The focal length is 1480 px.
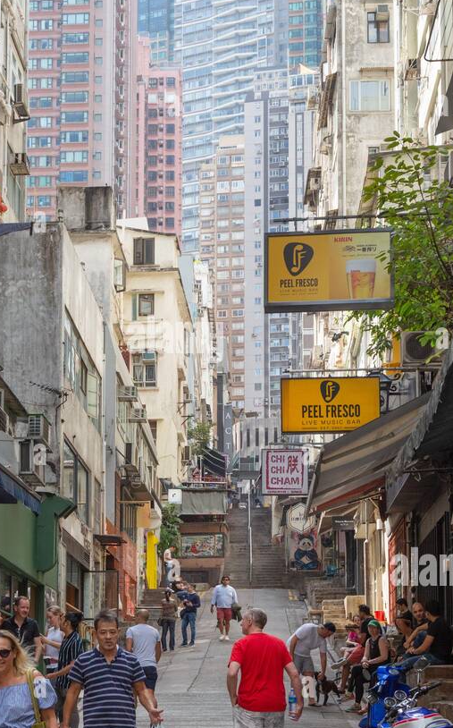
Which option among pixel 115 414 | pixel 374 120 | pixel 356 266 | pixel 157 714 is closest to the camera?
pixel 157 714

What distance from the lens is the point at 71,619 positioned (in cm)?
1678

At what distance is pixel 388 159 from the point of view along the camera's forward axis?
48.0 m

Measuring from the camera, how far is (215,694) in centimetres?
2470

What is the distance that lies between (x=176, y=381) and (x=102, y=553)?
30.4 m

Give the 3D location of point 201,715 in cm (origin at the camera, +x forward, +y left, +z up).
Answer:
(2090, 35, -495)

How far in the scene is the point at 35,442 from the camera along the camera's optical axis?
93.6 ft

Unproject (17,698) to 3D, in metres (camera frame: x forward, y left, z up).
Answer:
(8.68, 1.23, -1.97)

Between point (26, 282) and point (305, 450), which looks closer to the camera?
point (26, 282)

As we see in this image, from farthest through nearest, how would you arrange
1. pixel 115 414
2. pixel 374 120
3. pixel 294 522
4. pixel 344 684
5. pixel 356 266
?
pixel 294 522 > pixel 374 120 > pixel 115 414 > pixel 344 684 > pixel 356 266

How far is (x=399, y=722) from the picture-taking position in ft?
39.5

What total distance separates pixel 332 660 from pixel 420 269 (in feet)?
46.5

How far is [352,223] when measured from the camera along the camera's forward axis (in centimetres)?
5033

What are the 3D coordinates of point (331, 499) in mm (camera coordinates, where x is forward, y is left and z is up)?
(25256, -1788, -2299)

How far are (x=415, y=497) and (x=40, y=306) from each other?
9.05m

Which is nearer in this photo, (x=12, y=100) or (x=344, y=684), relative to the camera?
(x=344, y=684)

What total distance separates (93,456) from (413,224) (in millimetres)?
23424

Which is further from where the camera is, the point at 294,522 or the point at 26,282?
the point at 294,522

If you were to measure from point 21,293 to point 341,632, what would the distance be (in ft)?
37.7

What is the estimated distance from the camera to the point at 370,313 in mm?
21328

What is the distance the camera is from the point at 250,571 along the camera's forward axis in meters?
64.9

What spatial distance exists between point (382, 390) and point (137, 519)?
2709 cm

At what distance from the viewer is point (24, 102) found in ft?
126
